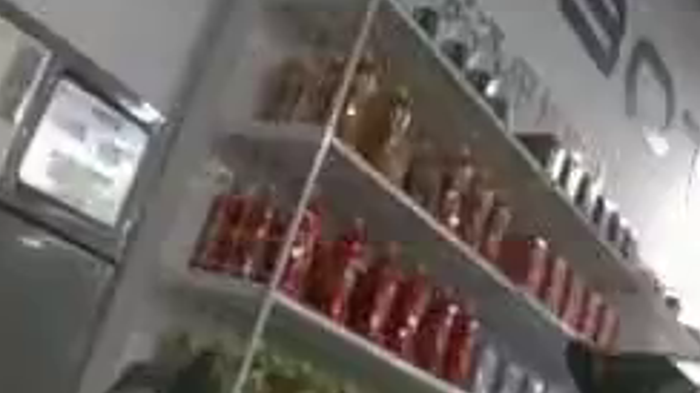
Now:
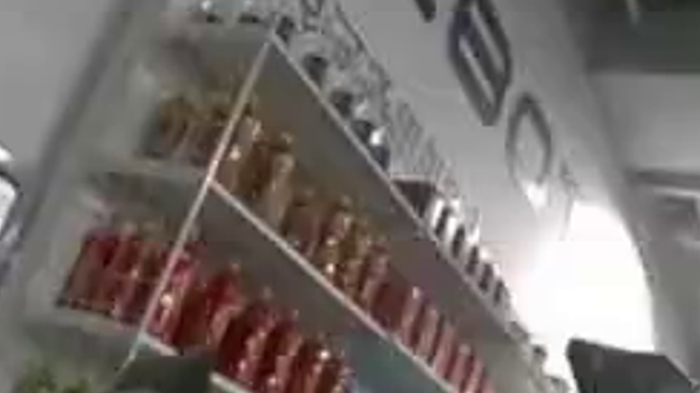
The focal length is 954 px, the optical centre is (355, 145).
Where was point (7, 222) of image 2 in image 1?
[143, 166]
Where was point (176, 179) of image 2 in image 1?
[296, 139]
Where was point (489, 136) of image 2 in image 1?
[607, 84]
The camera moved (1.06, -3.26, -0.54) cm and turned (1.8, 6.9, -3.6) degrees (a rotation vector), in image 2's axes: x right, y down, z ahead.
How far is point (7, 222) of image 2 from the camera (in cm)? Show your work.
Same point in image 1: (143, 166)
Lens distortion: small
Without the rotation = (143, 166) rotated by (-1.8, -6.9, 3.6) degrees = (16, 180)
Disparity in y = 180 - 222 = -42 px
Pixels from centre = 180 - 145 = 35 px
Depth = (focal length · move down - pixels from centre · move ahead) / disparity = (954 · (-3.26) - 35 · (-0.54)) / (-42) = (-3110.04 - (-18.9)) / (-42) = -3091.14 / (-42) = 73.6 cm
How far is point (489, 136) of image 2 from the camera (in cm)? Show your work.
Same point in image 1: (607, 84)
Lens distortion: small
Without the rotation = (607, 84) rotated by (-1.8, -6.9, 3.6) degrees = (489, 127)
Disparity in y = 127 - 136 = -9 px, too small to triangulate
Depth by eye ≈ 396.7 cm
